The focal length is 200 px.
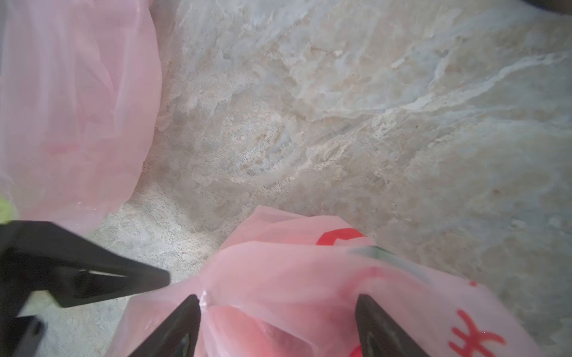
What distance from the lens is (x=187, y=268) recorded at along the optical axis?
232 mm

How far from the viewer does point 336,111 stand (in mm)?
189

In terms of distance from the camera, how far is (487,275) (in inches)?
5.16

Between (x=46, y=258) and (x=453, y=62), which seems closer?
(x=46, y=258)

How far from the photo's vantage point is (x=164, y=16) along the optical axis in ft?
1.091

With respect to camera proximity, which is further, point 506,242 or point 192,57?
point 192,57

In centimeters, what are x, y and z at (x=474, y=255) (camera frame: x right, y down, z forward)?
(13.3, 4.3, 13.5)

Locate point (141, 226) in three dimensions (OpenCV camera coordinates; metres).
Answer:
(-0.188, 0.052, 0.276)

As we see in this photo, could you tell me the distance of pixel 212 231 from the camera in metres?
0.226

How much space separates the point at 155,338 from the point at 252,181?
157mm

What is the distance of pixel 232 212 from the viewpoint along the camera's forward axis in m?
0.219

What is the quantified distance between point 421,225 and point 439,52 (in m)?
0.132

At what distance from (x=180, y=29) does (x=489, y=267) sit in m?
0.437

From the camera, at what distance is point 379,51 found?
181mm

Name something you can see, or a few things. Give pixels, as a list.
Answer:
- bag (278, 272)

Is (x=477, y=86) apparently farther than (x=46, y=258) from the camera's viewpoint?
Yes

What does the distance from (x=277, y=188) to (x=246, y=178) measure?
0.040 meters

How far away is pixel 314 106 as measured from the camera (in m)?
0.199
